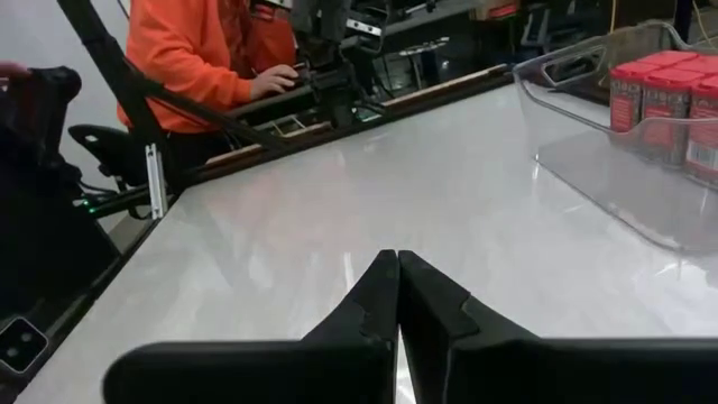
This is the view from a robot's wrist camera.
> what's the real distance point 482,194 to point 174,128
about 39.9 in
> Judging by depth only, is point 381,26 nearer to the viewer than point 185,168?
yep
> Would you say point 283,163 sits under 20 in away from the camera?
nope
